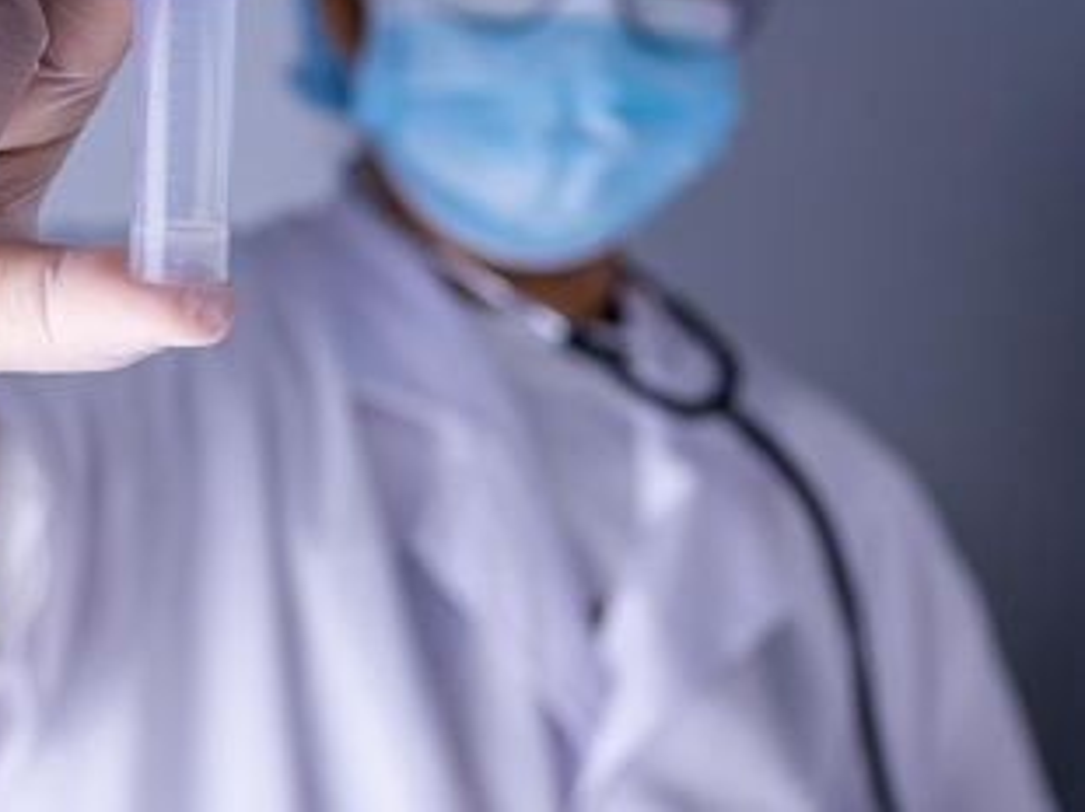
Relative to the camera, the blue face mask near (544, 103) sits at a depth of 0.91 meters.
